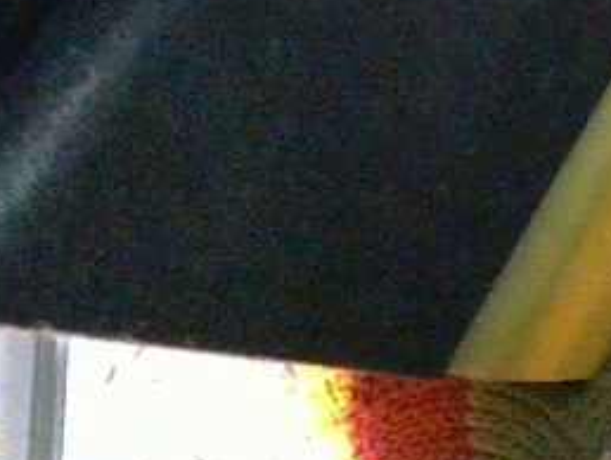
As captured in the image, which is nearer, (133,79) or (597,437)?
(133,79)

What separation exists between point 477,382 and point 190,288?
0.034 m

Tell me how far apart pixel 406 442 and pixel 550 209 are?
0.94 inches

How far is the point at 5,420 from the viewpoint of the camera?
0.192 meters

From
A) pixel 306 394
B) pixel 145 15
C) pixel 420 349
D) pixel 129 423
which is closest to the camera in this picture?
pixel 145 15

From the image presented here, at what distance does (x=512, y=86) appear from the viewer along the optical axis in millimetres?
63

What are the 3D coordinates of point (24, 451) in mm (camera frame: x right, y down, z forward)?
(-52, 42, 185)

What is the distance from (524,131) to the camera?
0.215 feet

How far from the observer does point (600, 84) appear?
6.9cm

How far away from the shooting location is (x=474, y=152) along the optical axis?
0.208ft

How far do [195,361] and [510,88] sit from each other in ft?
0.349

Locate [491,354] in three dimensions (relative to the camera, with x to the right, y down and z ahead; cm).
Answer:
(1.5, 1.0, 7.3)

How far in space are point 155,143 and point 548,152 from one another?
0.104ft

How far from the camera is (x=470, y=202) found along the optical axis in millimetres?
65

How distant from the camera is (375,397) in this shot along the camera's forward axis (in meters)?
0.082

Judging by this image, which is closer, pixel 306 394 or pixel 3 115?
pixel 3 115

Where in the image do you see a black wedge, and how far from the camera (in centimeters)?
(190, 15), 4.8 centimeters

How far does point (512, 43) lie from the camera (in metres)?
0.061
